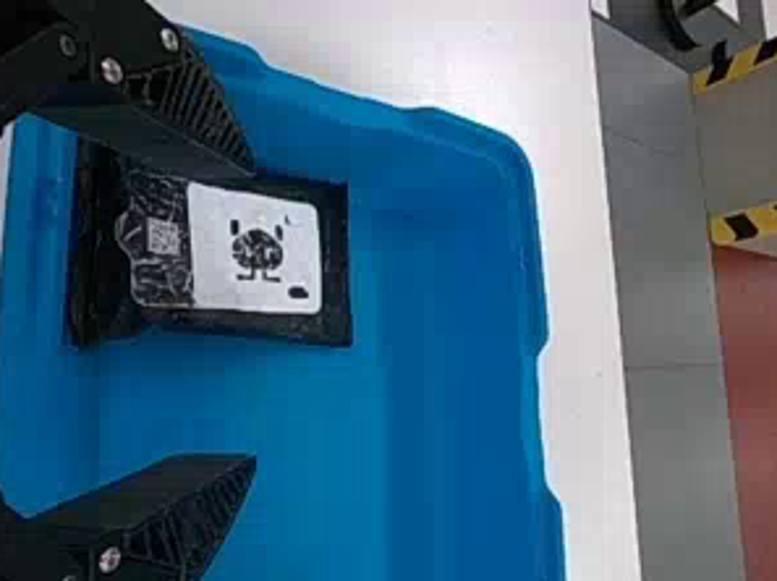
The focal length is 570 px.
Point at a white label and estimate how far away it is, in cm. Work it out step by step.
Pixel: (255, 231)
Edges: (255, 194), (255, 310)
Span in pixels = 310 − 194 = 116 px
Actual span ≈ 5.5 cm
Distance from the camera = focal length × actual span / span in pixels = 570 × 5.5 / 116 = 27.0 cm
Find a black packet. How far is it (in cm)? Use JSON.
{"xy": [207, 257], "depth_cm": 24.5}
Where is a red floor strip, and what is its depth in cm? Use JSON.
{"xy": [762, 349], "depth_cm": 243.0}
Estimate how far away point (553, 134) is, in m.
0.466
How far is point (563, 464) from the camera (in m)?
0.421
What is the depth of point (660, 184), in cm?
205.2
